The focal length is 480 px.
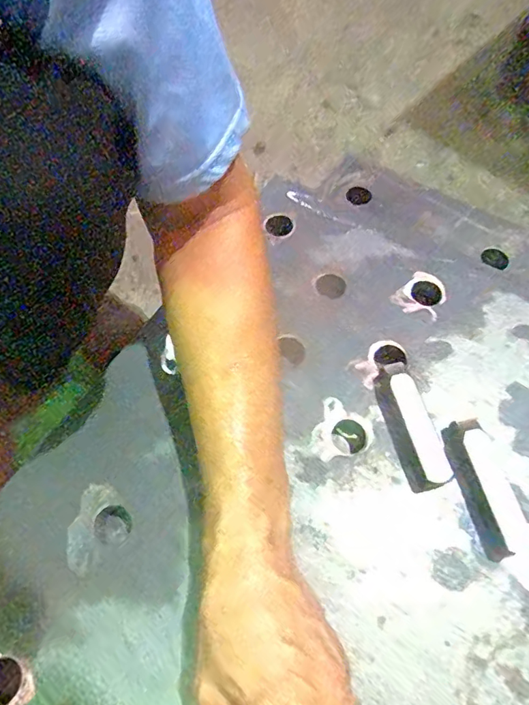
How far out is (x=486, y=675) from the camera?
0.950 feet

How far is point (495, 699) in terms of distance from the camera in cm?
28.5

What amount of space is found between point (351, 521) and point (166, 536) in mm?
120

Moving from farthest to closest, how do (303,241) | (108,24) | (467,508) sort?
(303,241) > (467,508) > (108,24)

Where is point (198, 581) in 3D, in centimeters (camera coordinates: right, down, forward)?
(-4.1, 14.0, 30.8)

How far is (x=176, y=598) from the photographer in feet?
1.00

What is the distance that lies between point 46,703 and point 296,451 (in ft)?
0.67

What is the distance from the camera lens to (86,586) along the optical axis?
1.019 feet

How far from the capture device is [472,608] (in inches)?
11.95

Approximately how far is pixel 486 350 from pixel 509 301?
4.9cm

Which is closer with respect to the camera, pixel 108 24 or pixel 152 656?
pixel 108 24

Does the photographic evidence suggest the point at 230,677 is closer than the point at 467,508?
Yes

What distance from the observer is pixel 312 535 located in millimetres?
322

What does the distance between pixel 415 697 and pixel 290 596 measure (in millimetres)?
97

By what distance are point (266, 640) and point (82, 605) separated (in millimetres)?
130

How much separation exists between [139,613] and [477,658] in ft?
0.65

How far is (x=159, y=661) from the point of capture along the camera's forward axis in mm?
293

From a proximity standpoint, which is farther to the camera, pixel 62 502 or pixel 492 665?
pixel 62 502

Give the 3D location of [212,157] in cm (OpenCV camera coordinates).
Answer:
(-2.8, -10.5, 25.3)

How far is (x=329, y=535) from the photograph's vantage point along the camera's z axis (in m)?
0.32

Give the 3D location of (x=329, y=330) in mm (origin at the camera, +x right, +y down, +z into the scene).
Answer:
(52, -19, 388)

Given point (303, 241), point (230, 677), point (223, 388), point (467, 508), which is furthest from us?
point (303, 241)

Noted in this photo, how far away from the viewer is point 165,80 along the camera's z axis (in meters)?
0.21
